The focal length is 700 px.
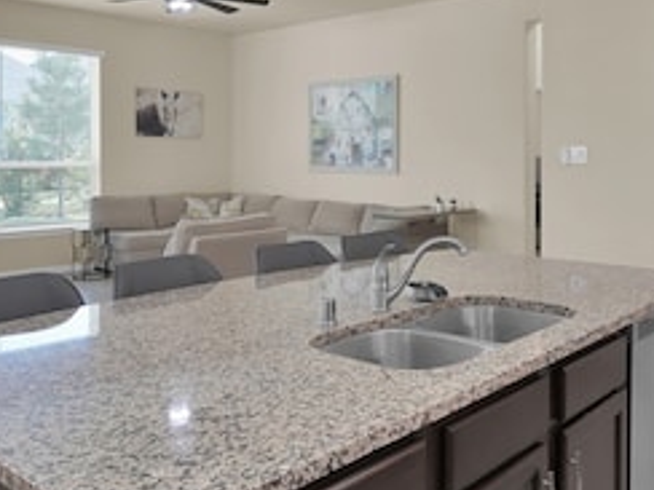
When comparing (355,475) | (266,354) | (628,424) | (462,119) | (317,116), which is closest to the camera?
(355,475)

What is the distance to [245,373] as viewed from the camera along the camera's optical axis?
1504 millimetres

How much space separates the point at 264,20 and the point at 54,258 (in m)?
3.38

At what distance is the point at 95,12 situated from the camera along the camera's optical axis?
7.54m

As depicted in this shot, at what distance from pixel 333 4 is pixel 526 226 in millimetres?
2949

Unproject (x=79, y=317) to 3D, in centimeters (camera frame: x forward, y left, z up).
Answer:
(202, 64, -17)

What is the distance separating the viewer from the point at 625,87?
3964 millimetres

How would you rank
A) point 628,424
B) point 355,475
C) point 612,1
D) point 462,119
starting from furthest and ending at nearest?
1. point 462,119
2. point 612,1
3. point 628,424
4. point 355,475

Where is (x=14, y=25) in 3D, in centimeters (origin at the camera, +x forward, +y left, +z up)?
(717, 304, 223)

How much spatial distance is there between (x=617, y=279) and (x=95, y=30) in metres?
6.82

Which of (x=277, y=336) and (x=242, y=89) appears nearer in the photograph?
(x=277, y=336)

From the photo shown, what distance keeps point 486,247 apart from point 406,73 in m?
1.98

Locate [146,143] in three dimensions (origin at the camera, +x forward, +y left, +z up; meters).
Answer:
(8.28, 2.01, 1.23)

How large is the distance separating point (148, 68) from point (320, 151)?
7.19 ft

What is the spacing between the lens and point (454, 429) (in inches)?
53.3

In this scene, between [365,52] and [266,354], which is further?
[365,52]

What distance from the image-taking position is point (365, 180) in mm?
7562

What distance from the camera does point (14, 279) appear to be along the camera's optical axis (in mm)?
2095

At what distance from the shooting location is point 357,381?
141 centimetres

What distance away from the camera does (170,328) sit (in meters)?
1.90

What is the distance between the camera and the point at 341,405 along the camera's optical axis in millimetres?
1277

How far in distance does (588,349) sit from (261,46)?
7419 millimetres

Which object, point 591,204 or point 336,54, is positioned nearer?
point 591,204
